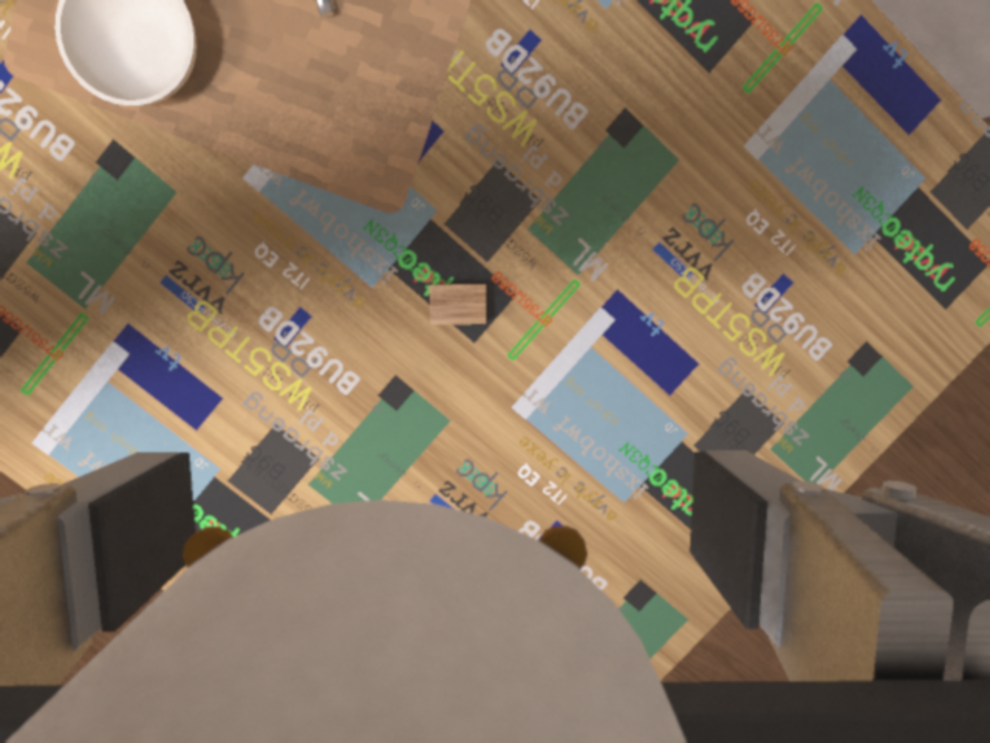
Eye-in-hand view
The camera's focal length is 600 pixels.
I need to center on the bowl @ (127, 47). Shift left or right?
Left.

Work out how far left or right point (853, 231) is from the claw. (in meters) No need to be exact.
0.28 m to the right.

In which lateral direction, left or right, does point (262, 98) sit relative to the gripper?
Left.

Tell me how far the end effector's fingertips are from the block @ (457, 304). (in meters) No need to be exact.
0.30 m.

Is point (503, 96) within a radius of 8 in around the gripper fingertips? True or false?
False.

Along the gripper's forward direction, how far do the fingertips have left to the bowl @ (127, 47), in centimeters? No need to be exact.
31 cm.

